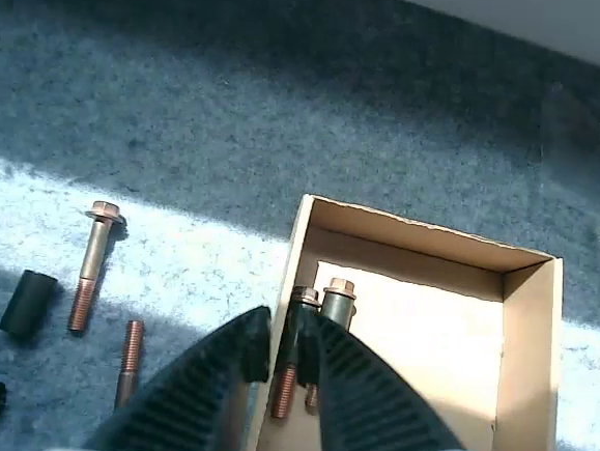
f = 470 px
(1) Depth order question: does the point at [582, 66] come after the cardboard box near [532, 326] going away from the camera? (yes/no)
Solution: Yes.
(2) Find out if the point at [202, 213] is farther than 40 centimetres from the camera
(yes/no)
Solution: No.
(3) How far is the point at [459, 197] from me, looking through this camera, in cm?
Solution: 31.7 centimetres.
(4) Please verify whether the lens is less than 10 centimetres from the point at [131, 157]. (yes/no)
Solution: No.
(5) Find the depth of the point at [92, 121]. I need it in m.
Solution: 0.296 metres.
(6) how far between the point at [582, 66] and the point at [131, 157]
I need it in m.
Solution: 0.341 metres.
